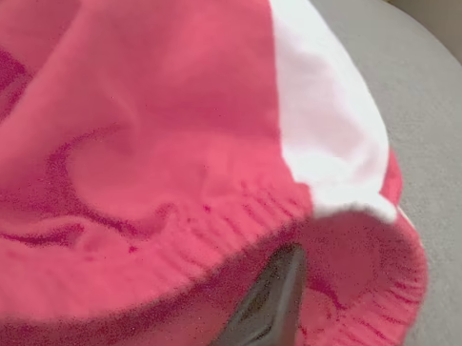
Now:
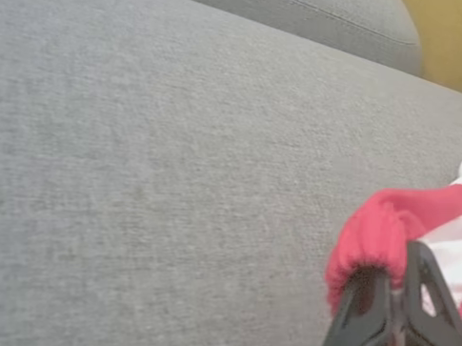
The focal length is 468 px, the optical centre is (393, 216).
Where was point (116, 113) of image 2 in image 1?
out of view
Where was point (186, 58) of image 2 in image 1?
out of view
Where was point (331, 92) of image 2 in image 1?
out of view
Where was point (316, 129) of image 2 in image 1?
out of view
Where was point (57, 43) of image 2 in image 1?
out of view
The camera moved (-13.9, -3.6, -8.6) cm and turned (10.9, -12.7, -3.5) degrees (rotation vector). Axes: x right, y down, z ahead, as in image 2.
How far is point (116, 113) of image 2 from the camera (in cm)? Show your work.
Same point in image 1: out of view, so can't triangulate
Depth ≈ 16.8 cm
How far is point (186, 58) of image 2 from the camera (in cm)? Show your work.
Same point in image 1: out of view, so can't triangulate
Depth ≈ 21.5 cm
